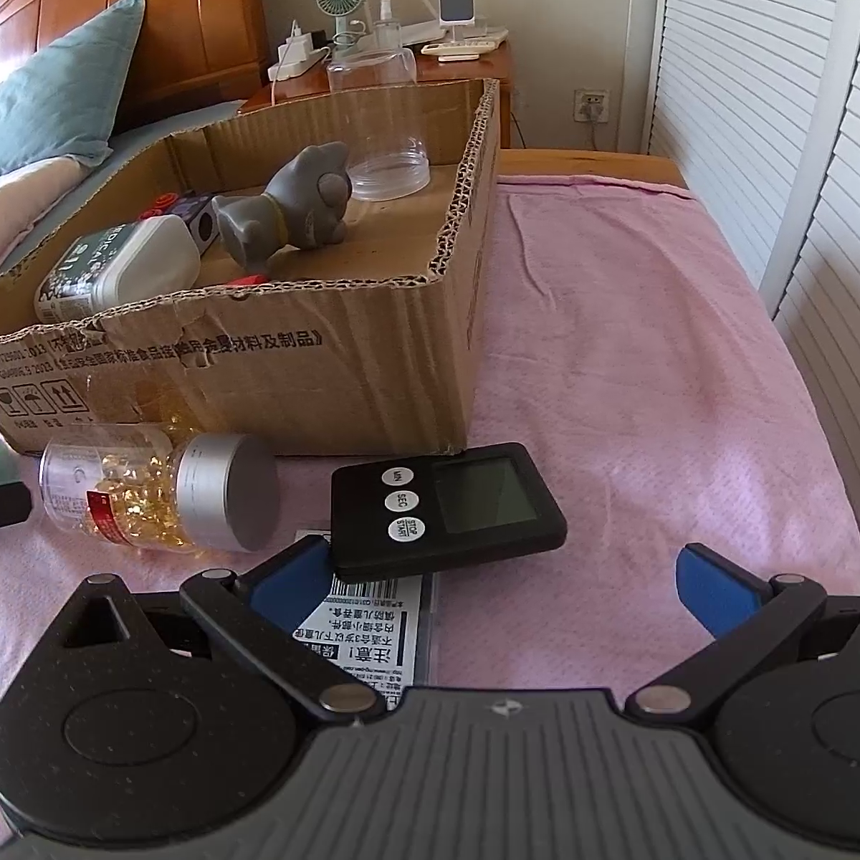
<question>What's the overall length of the black digital timer in millimeters?</question>
<answer>around 66 mm</answer>
<question>From where this photo was taken, how far away is the labelled flat packet in millimeters?</question>
<answer>Close to 142 mm.</answer>
<question>Tell me the distance from the camera to the black digital timer. (in millimeters)</question>
<answer>Its depth is about 155 mm.</answer>
<question>What's the z-distance of the capsule bottle from the camera in millimeters?</question>
<answer>It's roughly 145 mm from the lens.</answer>
